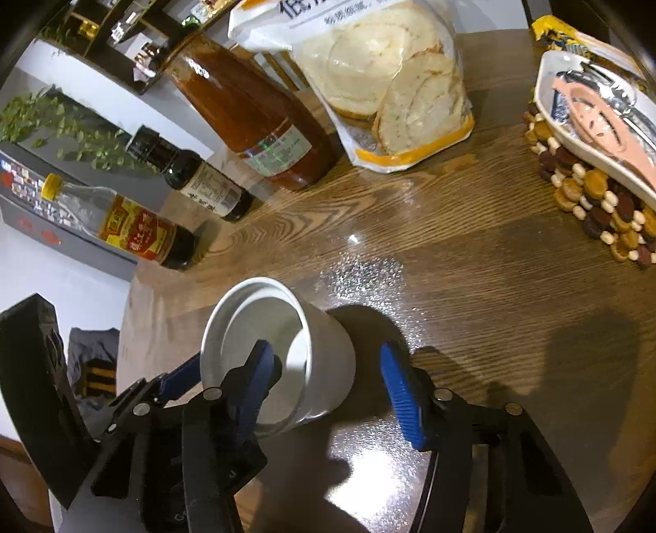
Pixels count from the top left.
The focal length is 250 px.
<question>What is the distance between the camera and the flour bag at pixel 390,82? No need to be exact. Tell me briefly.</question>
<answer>It's roughly 11 centimetres from the lens.</answer>
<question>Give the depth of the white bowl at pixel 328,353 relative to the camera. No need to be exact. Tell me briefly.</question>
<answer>It's roughly 11 centimetres from the lens.</answer>
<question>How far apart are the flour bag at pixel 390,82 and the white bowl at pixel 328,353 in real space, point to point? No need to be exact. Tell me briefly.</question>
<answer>They're about 15 centimetres apart.</answer>
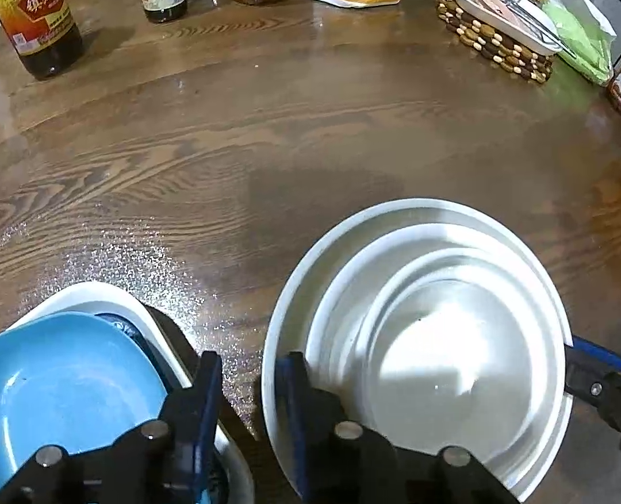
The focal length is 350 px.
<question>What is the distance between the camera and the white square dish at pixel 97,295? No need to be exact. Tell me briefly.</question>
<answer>It's roughly 14 centimetres from the lens.</answer>
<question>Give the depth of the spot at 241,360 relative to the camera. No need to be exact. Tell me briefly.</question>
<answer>It's roughly 16 centimetres from the lens.</answer>
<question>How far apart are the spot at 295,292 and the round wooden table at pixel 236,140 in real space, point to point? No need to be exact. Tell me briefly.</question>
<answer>They're about 13 centimetres apart.</answer>
